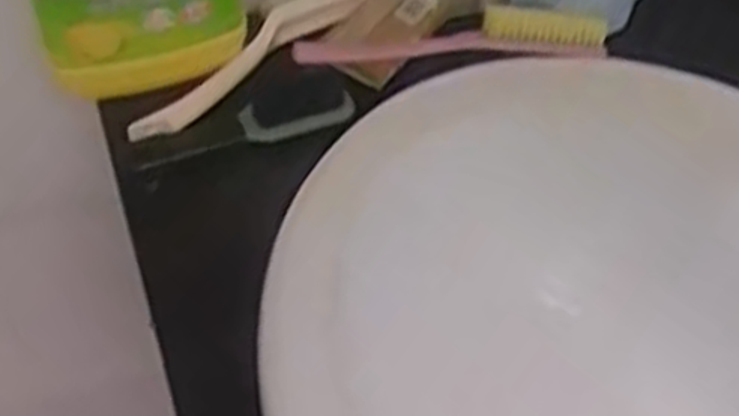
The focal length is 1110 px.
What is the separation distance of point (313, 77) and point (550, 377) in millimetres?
259

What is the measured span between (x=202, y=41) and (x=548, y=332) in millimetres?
306

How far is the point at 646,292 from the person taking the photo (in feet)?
2.382

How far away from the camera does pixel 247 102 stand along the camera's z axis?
2.562ft

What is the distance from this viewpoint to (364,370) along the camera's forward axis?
667 mm

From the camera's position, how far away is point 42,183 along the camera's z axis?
0.951 metres

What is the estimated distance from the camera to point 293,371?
641 millimetres

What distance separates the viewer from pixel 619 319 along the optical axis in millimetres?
724

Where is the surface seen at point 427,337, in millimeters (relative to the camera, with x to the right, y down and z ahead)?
(35, 79, 691)

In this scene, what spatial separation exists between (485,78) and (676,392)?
23.2 centimetres

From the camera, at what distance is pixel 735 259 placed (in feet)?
2.378

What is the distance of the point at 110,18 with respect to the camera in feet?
2.383

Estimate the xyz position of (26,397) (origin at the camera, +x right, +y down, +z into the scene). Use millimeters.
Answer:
(-372, 205, 1189)

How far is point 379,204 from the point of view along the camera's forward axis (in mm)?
704

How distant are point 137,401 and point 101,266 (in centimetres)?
22.9

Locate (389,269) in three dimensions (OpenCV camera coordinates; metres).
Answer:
(0.012, 0.038, 0.694)
